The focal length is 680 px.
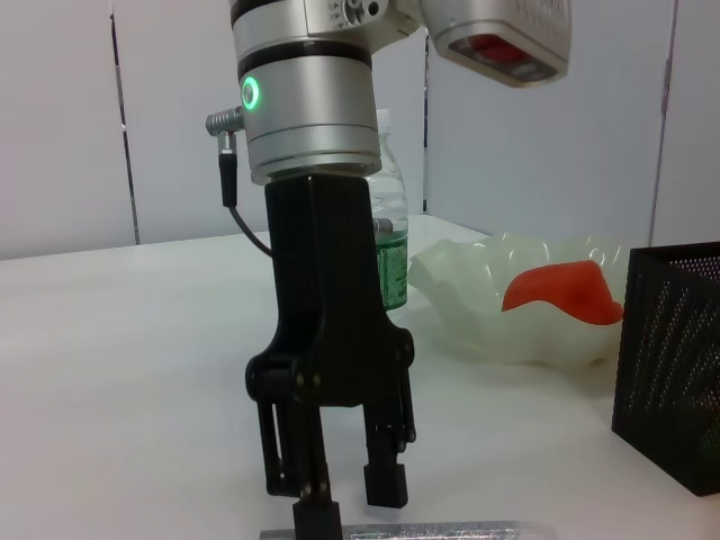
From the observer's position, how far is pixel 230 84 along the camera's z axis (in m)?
0.864

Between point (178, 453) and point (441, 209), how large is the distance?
0.654 m

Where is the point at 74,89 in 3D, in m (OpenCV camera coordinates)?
(-0.340, -0.212, 0.799)

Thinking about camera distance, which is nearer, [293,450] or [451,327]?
[293,450]

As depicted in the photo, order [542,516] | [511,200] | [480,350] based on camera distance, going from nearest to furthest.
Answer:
[542,516] → [480,350] → [511,200]

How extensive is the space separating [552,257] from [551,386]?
196 millimetres

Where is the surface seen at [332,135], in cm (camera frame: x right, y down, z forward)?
(-1.3, -5.1, 25.8)

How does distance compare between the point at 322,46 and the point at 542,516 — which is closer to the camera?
the point at 322,46

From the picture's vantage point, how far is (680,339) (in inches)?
13.43

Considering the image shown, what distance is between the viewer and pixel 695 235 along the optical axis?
609 mm

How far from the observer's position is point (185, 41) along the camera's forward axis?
830 millimetres

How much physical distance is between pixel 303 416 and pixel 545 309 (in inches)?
8.97

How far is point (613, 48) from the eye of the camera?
2.164ft

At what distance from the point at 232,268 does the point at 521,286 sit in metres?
0.354

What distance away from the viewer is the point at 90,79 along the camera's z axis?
803 mm

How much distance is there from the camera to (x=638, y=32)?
0.631 m

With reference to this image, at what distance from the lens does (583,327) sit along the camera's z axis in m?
0.430

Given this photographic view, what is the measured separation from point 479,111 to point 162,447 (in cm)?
61.5

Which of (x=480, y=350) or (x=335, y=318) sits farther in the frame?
(x=480, y=350)

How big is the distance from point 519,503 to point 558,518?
20 mm

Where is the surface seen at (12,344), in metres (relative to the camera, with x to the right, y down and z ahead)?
(-0.279, 0.058, 0.542)

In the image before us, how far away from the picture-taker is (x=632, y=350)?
0.375 metres

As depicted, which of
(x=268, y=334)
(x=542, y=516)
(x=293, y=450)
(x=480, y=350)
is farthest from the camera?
(x=268, y=334)
